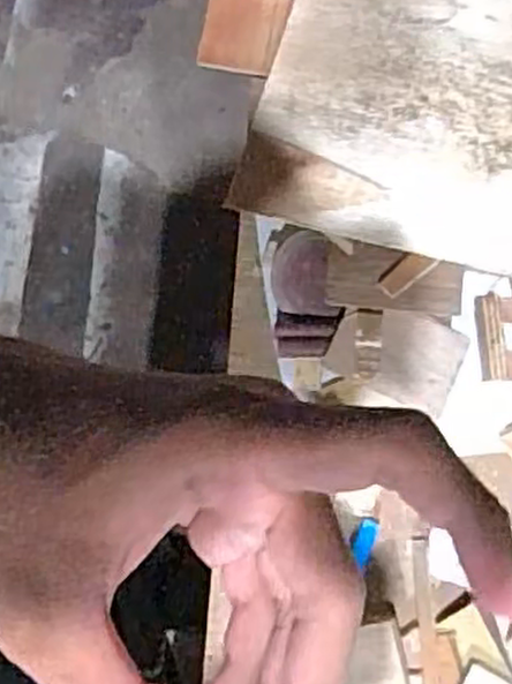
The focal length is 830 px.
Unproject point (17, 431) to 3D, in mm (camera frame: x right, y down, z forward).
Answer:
(-64, 24, 232)

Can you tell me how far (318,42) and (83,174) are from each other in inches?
37.80

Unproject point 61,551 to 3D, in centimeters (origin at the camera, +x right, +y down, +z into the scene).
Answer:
(-4.8, 5.2, 21.7)

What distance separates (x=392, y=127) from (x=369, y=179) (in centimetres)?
5.1

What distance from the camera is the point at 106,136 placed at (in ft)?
5.159

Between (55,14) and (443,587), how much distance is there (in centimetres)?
137.1

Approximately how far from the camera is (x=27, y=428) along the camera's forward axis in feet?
0.761

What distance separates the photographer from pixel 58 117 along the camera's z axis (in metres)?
1.589

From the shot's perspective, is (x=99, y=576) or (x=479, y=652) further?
(x=479, y=652)

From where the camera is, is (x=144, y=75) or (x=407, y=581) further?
(x=144, y=75)

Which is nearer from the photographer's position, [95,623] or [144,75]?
[95,623]

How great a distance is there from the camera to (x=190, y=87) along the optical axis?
61.20 inches

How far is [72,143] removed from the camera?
1.580 m

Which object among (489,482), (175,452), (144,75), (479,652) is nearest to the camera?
(175,452)

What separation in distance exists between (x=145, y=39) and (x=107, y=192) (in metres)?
0.311

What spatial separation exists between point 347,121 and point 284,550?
0.512m

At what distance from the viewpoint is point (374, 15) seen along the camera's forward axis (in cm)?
69.3

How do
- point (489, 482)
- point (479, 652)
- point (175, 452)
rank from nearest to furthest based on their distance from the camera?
point (175, 452) < point (479, 652) < point (489, 482)

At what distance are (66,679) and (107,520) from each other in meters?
0.040

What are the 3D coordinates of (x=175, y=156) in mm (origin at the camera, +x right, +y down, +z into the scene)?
(-151, -350, 1555)

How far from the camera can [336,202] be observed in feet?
2.157

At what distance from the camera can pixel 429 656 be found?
625 millimetres

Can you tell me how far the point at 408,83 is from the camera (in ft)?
2.215
